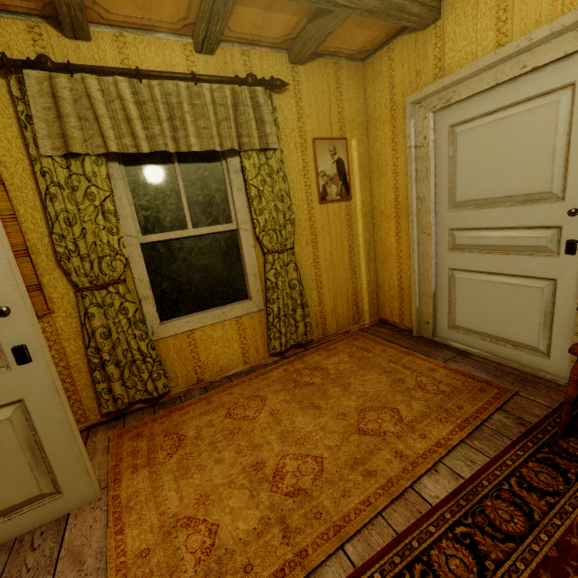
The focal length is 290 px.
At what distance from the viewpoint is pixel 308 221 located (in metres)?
3.01

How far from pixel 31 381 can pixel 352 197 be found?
10.0 feet

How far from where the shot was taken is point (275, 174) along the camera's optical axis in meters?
2.63

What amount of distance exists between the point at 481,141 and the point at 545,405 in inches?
78.0

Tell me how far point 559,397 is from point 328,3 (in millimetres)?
3126

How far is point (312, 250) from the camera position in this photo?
309cm

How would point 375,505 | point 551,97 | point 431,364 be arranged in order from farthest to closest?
point 431,364 > point 551,97 > point 375,505

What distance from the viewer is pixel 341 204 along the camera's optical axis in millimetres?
3172

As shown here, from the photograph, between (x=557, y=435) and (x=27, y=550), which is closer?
(x=27, y=550)

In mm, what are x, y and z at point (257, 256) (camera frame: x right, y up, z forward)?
(-304, 313, 2818)

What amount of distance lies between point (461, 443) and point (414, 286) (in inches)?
64.2

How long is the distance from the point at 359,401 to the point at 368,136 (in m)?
2.74

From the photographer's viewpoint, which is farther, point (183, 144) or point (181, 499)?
point (183, 144)

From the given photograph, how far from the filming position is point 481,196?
236 centimetres

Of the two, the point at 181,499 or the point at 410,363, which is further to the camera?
the point at 410,363

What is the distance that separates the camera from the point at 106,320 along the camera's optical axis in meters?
2.22

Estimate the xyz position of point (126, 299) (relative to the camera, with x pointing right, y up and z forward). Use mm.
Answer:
(-1265, -81, 2256)

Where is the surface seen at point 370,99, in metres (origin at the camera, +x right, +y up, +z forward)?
(0.86, 1.99, 3.04)

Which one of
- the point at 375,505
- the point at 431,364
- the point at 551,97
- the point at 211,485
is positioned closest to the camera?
the point at 375,505

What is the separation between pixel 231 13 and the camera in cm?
208

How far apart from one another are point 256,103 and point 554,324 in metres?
2.88

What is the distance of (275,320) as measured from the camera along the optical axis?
2.89 metres

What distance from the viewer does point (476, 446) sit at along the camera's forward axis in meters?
1.72
